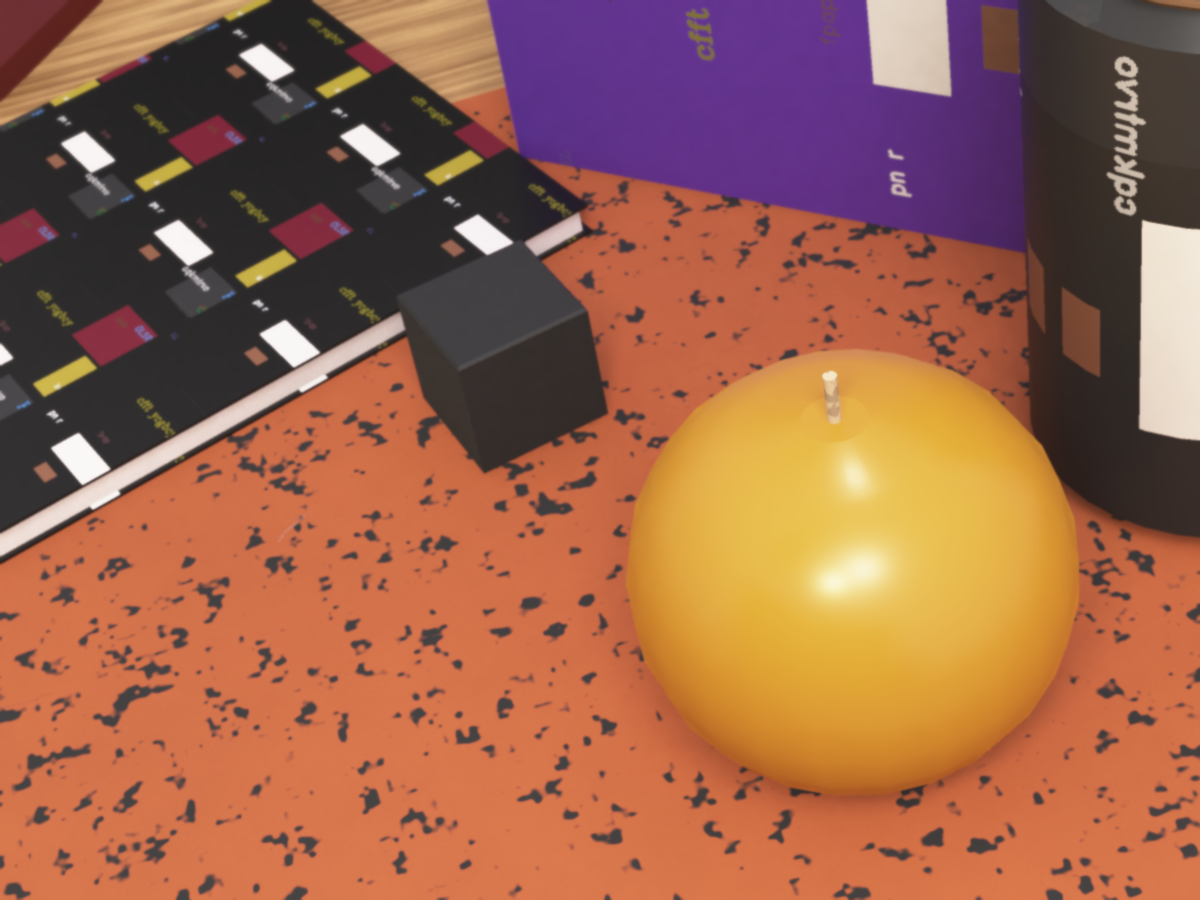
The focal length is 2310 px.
From the camera's viewpoint, is pixel (631, 485) closer in than pixel (1126, 273)? -> no
From the camera's viewpoint, is pixel (7, 487) closer in than pixel (728, 517)? -> no
From the camera's viewpoint, is pixel (606, 130) closer in than the cube seen at (503, 355)? -> no
Work out how far pixel (568, 722) is from the camera's viewpoint. -> 18.4 inches or so.
What distance separates pixel (895, 23) from the camera? -> Its depth is about 20.6 inches.
how far apart the cube seen at (503, 355) and pixel (568, 722) -> It comes to 3.4 inches.
Pixel (7, 487) and pixel (1126, 273): distance? -> Roughly 10.2 inches in a straight line.
